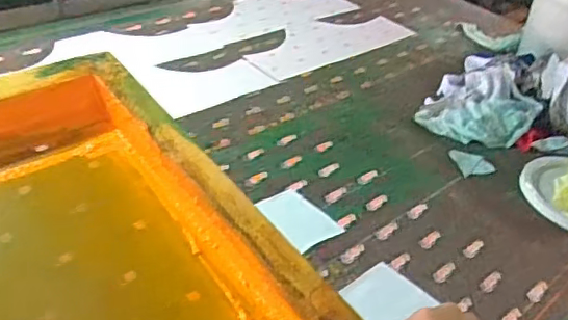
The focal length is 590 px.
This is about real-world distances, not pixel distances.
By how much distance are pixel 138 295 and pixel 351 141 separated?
0.578 m

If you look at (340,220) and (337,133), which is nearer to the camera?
(340,220)

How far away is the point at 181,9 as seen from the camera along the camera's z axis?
1.392 metres

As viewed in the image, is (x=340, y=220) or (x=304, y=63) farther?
(x=304, y=63)

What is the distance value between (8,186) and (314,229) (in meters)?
0.410

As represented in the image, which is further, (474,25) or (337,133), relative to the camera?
(474,25)

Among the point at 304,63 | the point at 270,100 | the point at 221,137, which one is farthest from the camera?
the point at 304,63

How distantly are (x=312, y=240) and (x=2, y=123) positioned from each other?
0.424m

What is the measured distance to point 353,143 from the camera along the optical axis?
1.040 meters

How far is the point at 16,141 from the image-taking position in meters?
0.663

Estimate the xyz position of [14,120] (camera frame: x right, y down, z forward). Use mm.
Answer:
(-302, -45, 663)

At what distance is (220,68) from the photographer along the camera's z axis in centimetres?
122.7

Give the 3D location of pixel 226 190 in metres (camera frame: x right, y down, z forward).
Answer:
(-0.058, 0.031, 0.599)

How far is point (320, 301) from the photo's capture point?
0.515 metres

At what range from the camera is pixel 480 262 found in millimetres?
833

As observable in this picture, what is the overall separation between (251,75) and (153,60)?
0.201m

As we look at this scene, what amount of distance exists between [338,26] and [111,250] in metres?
1.019

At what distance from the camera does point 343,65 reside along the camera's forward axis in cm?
127.7

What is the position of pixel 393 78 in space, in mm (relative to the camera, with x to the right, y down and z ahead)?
(231, -172, 1251)

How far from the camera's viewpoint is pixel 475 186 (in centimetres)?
97.5

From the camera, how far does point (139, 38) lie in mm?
1268

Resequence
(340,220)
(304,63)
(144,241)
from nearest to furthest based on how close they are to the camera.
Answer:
(144,241)
(340,220)
(304,63)

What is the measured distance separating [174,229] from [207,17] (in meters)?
0.890
